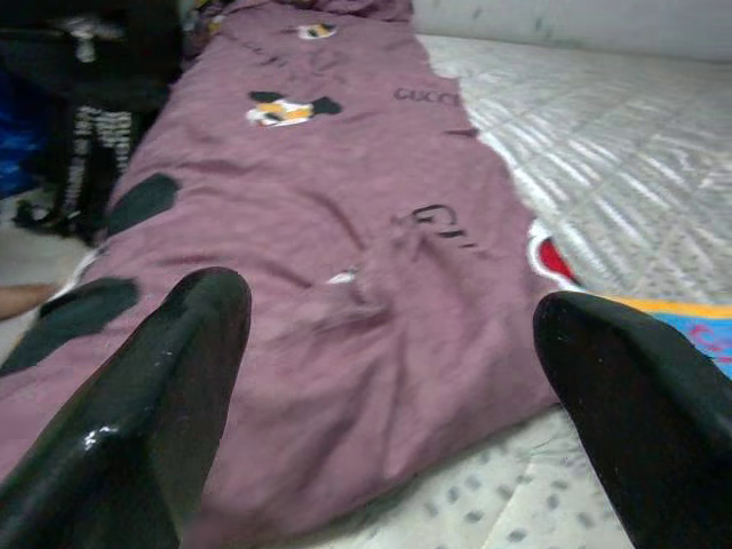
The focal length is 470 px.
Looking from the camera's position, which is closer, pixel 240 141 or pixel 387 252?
pixel 387 252

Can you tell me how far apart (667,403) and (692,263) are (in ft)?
1.551

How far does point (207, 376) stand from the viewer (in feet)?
0.250

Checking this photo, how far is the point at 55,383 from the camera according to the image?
233 millimetres

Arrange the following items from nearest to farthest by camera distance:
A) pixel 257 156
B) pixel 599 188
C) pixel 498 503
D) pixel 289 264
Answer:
pixel 498 503
pixel 289 264
pixel 257 156
pixel 599 188

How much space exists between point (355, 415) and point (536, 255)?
0.246 metres

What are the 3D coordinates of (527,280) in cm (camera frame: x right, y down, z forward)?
(10.7, 0.5, 31.2)

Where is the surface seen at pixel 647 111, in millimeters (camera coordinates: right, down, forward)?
(528, -308, 871)

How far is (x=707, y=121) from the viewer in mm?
852

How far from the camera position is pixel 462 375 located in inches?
9.11

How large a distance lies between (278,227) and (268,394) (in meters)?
0.217

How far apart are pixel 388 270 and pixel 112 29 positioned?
0.932 m

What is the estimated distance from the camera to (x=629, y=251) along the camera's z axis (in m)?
0.452

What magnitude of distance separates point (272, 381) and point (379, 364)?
0.166ft

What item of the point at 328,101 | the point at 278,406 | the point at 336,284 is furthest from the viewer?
the point at 328,101

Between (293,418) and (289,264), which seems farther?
(289,264)

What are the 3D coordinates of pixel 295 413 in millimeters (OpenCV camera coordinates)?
(-30, 58, 193)

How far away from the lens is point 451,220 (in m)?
0.423

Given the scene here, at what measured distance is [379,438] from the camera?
0.205 m

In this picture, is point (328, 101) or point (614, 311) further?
point (328, 101)

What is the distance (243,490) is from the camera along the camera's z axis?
0.588ft

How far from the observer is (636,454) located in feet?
0.228

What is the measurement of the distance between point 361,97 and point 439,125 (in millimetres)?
133
